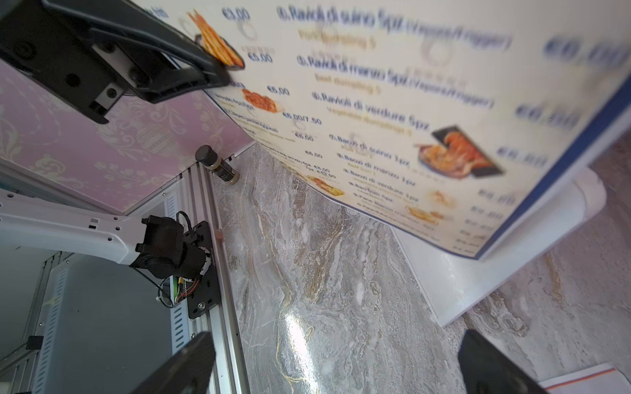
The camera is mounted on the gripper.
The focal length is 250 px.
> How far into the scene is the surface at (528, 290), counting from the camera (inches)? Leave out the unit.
12.5
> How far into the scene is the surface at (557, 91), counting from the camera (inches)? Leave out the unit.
2.6
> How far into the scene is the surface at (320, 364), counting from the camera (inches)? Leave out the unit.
15.2
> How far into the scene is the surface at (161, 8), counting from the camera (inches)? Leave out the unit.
4.8
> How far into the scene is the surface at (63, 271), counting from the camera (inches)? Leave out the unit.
30.4
